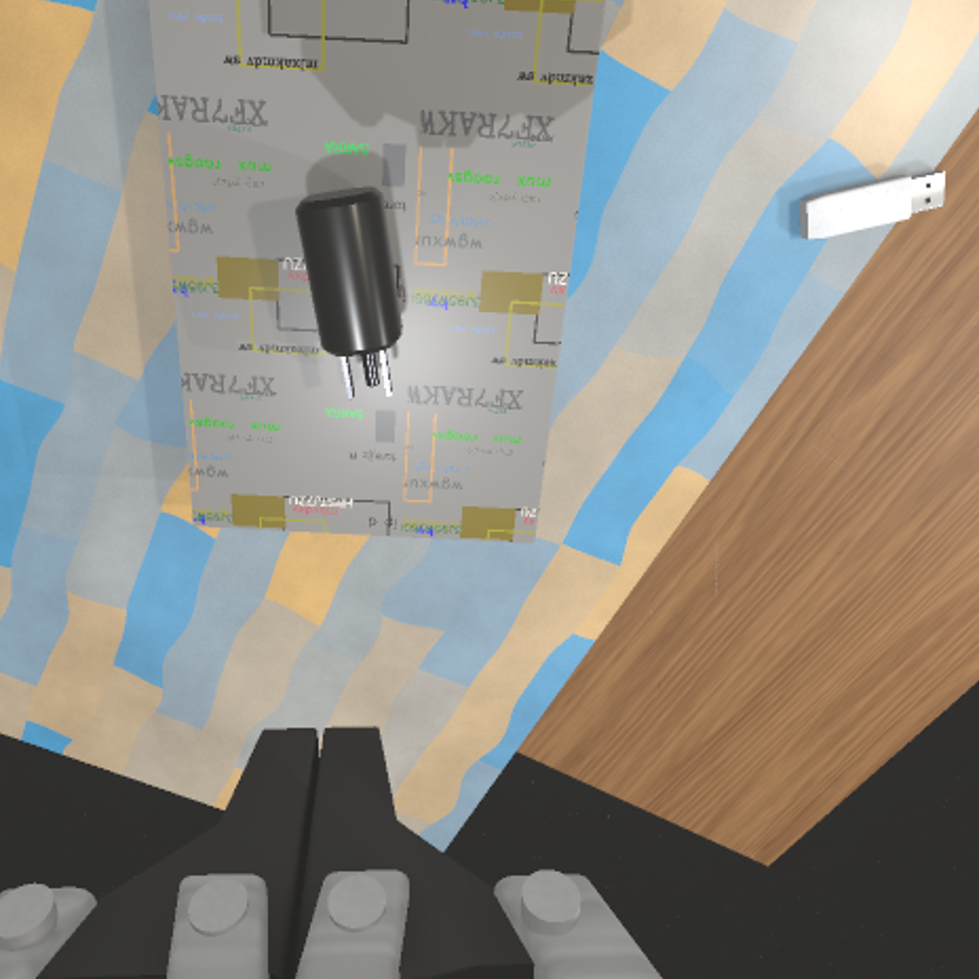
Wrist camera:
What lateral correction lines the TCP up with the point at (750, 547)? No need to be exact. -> 0.16m to the right
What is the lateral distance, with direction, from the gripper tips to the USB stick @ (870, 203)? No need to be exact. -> 0.18m to the right
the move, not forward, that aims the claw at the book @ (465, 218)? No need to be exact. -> 0.03m to the right; 0.04m up
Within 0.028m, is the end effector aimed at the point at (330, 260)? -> nope
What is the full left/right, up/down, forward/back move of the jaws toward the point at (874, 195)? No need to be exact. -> 0.18m to the right; 0.05m up; 0.22m forward
